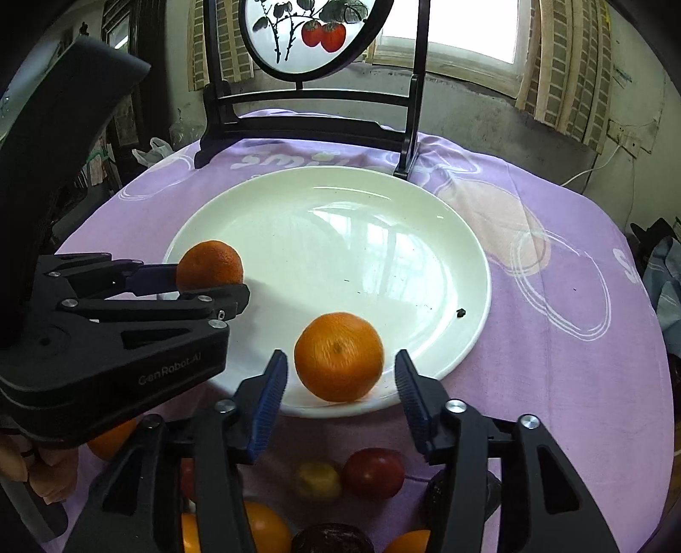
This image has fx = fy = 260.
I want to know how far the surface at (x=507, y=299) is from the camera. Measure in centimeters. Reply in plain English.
From where the picture was taken, the surface at (x=507, y=299) is about 19.3 cm away.
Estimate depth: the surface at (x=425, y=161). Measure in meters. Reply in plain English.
From where the picture was taken, the surface at (x=425, y=161) is about 0.351 m away.
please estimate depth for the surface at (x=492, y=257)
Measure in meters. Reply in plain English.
Measured from the camera, the surface at (x=492, y=257) is 0.222 m away.
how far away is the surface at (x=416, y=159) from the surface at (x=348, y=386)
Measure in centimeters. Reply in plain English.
Going straight from the surface at (x=348, y=386) to the surface at (x=416, y=159) covers 35.7 cm.
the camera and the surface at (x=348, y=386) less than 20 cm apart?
yes
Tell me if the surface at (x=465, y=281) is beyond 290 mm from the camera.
no
